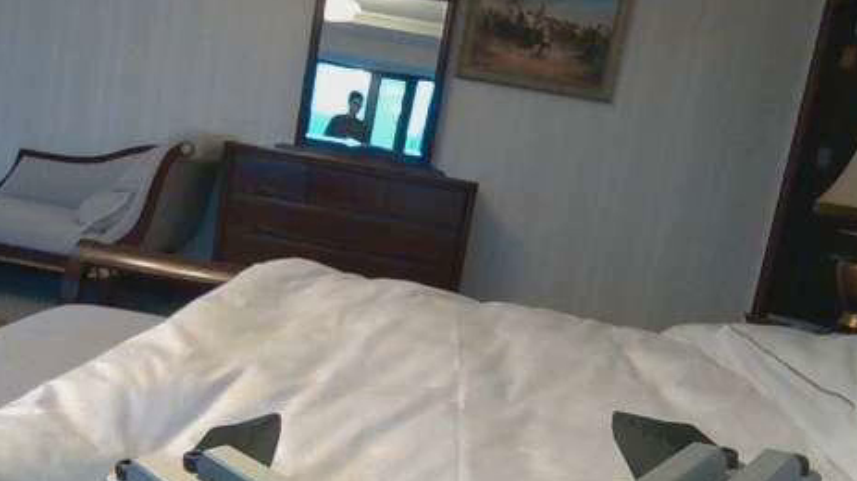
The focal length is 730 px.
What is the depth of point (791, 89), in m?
3.662
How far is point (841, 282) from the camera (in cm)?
253.4
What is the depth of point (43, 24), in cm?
373.8
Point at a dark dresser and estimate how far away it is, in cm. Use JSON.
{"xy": [361, 215], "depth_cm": 333.7}
